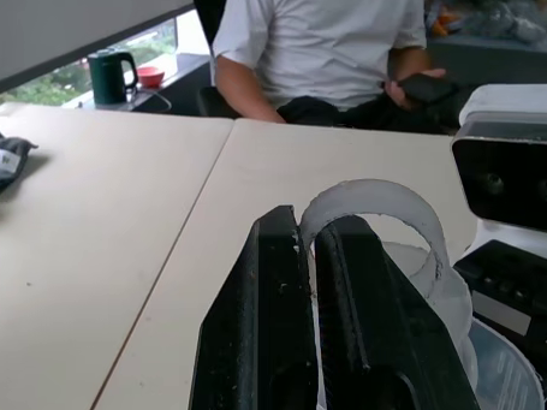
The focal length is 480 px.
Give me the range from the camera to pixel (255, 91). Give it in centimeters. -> Around 94.1cm
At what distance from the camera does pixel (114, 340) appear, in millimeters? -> Around 352mm
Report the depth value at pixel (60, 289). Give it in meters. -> Around 0.393m
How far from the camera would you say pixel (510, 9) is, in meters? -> Around 1.364m
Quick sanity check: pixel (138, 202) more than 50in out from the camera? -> No
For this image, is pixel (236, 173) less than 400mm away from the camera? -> No
